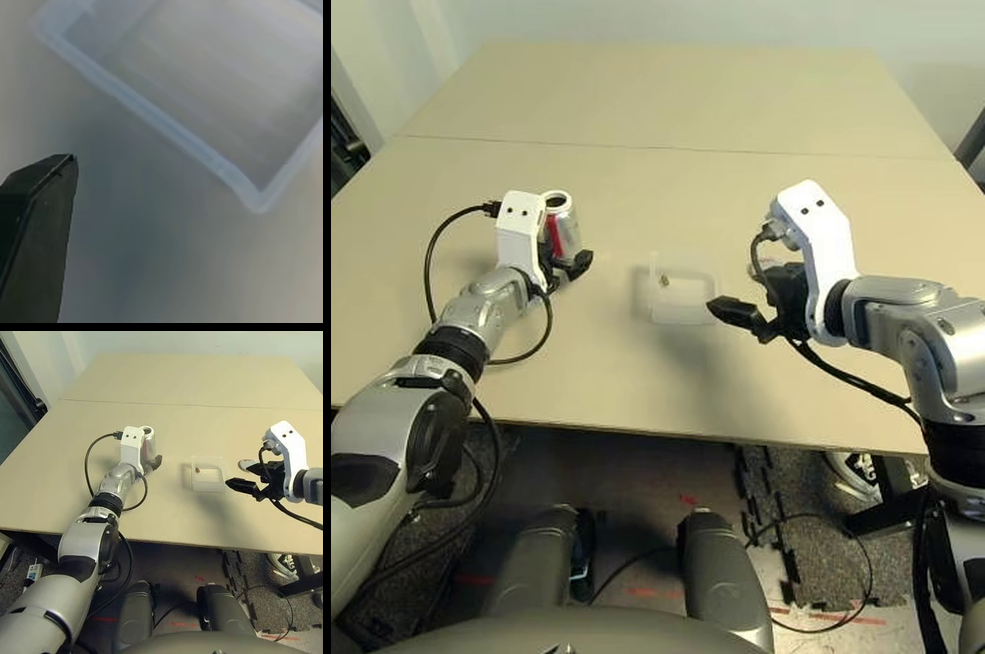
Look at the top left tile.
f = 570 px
Give me the range from the camera to the surface at [34, 24]. 0.257 m
Please determine whether the surface at [93, 70] is closer to the camera than the surface at [142, 262]. (Y/N) N
From the camera, how far is the surface at [289, 59]? 0.228 m
Estimate the true distance between the surface at [142, 262] and the surface at [289, 59]. 0.100 m
Distance of the surface at [309, 204] from the lens? 0.207 m
Range to the surface at [109, 199]? 0.222 m
